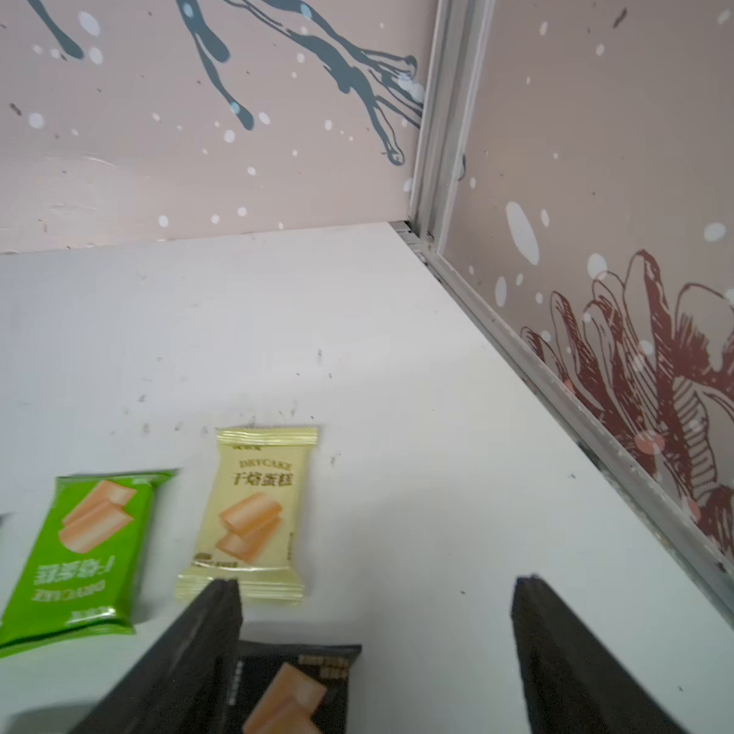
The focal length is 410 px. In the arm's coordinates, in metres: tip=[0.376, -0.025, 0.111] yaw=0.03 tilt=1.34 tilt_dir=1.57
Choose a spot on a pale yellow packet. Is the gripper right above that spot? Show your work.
Pale yellow packet: pixel (250, 515)
Going straight down, the gripper lands at: (343, 706)
Error right in the image ~ -0.049 m
Error up in the image ~ 0.067 m
Image right, in the arm's axes = (cos(yaw), sin(yaw)) = (cos(0.03), sin(0.03)) = (1.000, 0.030)
Image up, in the arm's axes = (-sin(yaw), cos(yaw)) = (-0.030, 1.000)
Move = error right * image right + error up * image up = -0.049 * (1.000, 0.030) + 0.067 * (-0.030, 1.000) = (-0.051, 0.066) m
Target = tip + move = (0.376, -0.025) + (-0.051, 0.066) = (0.325, 0.041) m
Distance to move = sqrt((-0.051)**2 + 0.066**2) = 0.083 m
Lined up (within 0.02 m)? 0.083 >= 0.02, so no
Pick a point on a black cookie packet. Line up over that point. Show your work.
Black cookie packet: pixel (291, 692)
Going straight down, the gripper lands at: (343, 706)
Error right in the image ~ -0.020 m
Error up in the image ~ 0.004 m
Image right, in the arm's axes = (cos(yaw), sin(yaw)) = (cos(0.03), sin(0.03)) = (1.000, 0.030)
Image up, in the arm's axes = (-sin(yaw), cos(yaw)) = (-0.030, 1.000)
Move = error right * image right + error up * image up = -0.020 * (1.000, 0.030) + 0.004 * (-0.030, 1.000) = (-0.020, 0.003) m
Target = tip + move = (0.376, -0.025) + (-0.020, 0.003) = (0.356, -0.022) m
Distance to move = sqrt((-0.020)**2 + 0.003**2) = 0.02022 m
Lined up already (within 0.02 m)? 0.02022 >= 0.02, so no
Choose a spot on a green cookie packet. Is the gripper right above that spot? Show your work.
Green cookie packet: pixel (71, 600)
Going straight down, the gripper lands at: (343, 706)
Error right in the image ~ -0.110 m
Error up in the image ~ 0.027 m
Image right, in the arm's axes = (cos(yaw), sin(yaw)) = (cos(0.03), sin(0.03)) = (1.000, 0.030)
Image up, in the arm's axes = (-sin(yaw), cos(yaw)) = (-0.030, 1.000)
Move = error right * image right + error up * image up = -0.110 * (1.000, 0.030) + 0.027 * (-0.030, 1.000) = (-0.111, 0.024) m
Target = tip + move = (0.376, -0.025) + (-0.111, 0.024) = (0.265, -0.001) m
Distance to move = sqrt((-0.111)**2 + 0.024**2) = 0.114 m
Lined up (within 0.02 m)? 0.114 >= 0.02, so no
